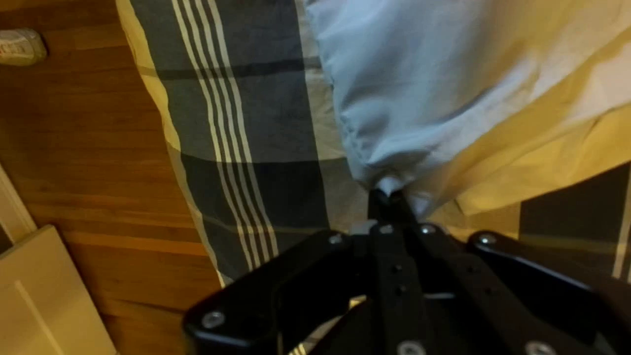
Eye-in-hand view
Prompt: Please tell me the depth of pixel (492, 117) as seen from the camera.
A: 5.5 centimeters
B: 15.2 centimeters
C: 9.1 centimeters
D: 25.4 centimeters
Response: B

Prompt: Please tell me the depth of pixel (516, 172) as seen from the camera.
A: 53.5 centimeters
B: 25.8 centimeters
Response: B

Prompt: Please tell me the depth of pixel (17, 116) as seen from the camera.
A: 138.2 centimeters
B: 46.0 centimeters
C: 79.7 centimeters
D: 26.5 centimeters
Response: A

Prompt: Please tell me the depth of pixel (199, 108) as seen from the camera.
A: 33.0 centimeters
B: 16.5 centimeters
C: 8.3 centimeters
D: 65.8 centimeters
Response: A

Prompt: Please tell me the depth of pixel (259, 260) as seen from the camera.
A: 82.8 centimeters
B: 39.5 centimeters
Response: B

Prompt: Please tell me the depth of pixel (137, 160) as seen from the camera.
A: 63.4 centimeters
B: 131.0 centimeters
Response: B

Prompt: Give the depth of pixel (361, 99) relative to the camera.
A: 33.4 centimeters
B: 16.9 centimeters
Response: B

